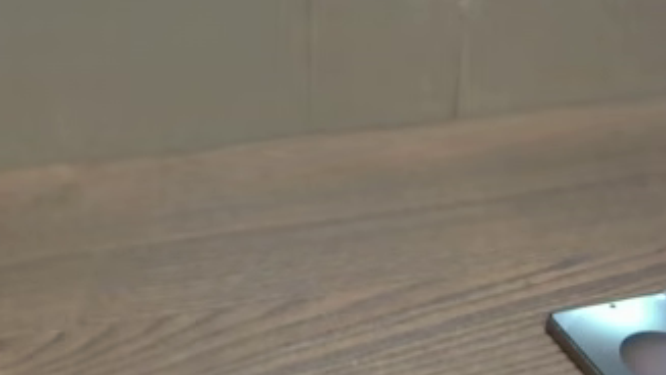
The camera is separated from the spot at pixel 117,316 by 39 cm.
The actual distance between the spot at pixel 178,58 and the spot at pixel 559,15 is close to 36 cm.
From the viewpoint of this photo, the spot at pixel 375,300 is 41 cm away.
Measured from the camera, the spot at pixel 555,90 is 69 cm away.
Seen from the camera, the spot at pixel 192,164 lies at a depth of 59 cm.
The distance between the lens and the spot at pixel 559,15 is 66 cm.
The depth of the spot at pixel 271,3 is 59 cm.
